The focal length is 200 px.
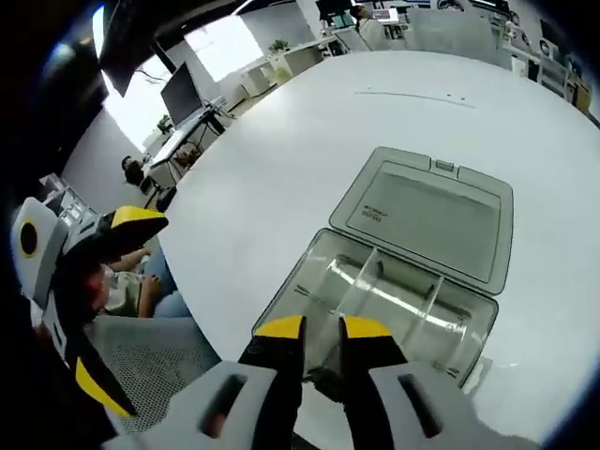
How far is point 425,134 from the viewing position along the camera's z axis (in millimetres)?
249

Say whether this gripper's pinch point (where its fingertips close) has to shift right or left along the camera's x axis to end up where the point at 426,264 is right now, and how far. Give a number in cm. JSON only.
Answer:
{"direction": "right", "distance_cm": 7.1}

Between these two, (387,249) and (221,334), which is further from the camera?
(221,334)

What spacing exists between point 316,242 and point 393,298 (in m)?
0.087

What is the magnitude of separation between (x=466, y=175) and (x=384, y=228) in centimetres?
10.7

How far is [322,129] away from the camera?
0.348 m

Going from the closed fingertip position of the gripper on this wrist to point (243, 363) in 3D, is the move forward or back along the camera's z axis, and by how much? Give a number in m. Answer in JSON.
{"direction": "back", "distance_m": 0.073}

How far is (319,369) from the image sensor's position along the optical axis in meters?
0.138

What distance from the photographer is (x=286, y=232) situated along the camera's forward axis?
249mm

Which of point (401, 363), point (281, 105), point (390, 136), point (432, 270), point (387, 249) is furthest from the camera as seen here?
point (281, 105)

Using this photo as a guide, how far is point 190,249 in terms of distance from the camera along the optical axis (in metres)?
0.317

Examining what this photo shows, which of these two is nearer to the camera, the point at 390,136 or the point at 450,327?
the point at 450,327

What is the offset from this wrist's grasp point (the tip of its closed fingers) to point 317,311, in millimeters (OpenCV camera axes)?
(-10, 25, 53)

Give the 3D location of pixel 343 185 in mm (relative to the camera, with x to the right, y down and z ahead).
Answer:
(36, -58, 254)

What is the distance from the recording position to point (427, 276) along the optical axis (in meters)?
0.132

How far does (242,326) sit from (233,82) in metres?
4.833

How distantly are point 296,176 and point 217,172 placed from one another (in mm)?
262

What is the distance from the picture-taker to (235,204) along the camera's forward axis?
324 millimetres

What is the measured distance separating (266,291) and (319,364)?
10.2 cm

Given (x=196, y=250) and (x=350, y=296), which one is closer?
(x=350, y=296)

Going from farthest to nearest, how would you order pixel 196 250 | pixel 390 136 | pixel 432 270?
pixel 196 250 > pixel 390 136 > pixel 432 270

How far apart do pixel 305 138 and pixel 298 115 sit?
0.425 ft

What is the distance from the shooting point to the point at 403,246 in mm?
159

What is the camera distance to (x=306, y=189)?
275 mm

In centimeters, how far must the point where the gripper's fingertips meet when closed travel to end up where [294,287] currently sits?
5.0

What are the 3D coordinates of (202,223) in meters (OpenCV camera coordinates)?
(-0.220, -0.011, 0.341)

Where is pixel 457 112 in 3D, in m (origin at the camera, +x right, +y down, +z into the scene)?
(0.264, -0.220, 0.251)
